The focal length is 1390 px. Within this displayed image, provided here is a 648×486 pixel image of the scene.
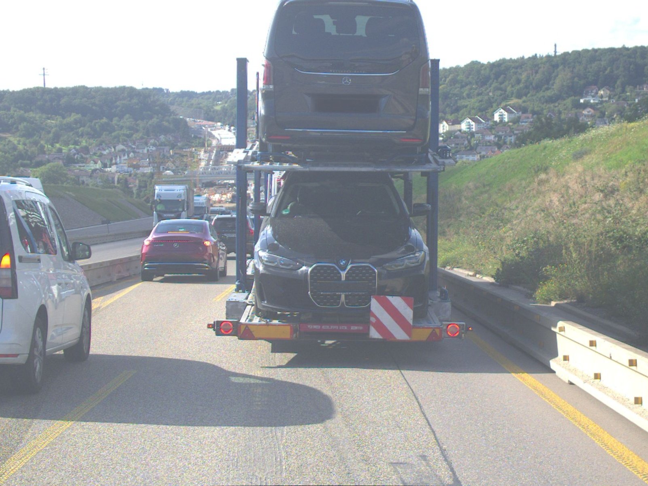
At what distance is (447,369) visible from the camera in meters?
13.8

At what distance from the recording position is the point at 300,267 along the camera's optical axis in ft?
45.9

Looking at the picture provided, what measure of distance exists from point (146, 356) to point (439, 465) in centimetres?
706

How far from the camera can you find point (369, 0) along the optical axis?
561 inches

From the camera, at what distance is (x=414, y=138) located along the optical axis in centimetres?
1430

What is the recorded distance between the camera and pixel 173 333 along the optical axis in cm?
1785

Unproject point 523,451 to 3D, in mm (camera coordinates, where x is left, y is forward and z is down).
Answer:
(-1301, 9050, 1347)

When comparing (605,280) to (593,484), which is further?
(605,280)

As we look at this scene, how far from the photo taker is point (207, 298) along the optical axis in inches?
998

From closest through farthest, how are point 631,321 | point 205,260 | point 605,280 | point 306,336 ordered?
point 306,336, point 631,321, point 605,280, point 205,260

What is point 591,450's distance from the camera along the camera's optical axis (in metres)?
9.06

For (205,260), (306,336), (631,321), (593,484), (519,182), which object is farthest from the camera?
(519,182)

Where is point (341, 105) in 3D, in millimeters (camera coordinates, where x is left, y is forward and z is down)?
(-176, 14237, -1404)

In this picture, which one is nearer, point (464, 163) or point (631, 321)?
point (464, 163)

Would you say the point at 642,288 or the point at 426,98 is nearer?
the point at 426,98

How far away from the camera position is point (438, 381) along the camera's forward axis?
13.0m

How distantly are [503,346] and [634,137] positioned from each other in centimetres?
5145

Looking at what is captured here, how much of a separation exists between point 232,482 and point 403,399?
3649 mm

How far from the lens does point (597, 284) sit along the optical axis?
23502 mm

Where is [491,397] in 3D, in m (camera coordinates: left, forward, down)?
(-1.41, 11.72, 1.29)

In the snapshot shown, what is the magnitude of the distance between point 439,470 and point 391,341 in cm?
528

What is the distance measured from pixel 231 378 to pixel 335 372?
1.11 m

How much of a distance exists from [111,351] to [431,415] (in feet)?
18.8
